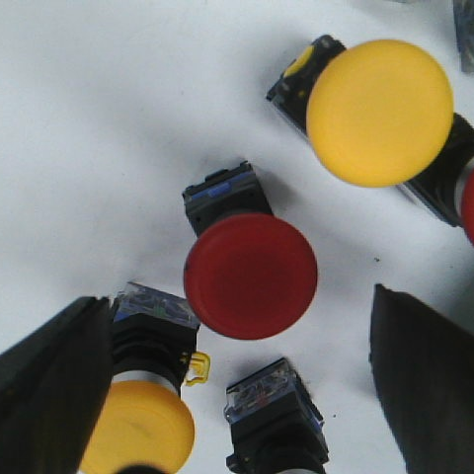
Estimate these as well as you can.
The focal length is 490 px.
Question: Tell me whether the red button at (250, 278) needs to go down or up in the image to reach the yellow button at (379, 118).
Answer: up

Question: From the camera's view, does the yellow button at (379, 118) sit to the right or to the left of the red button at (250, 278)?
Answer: right

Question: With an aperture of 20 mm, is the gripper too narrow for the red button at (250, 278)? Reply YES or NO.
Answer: YES

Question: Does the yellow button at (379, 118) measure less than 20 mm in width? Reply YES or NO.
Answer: NO

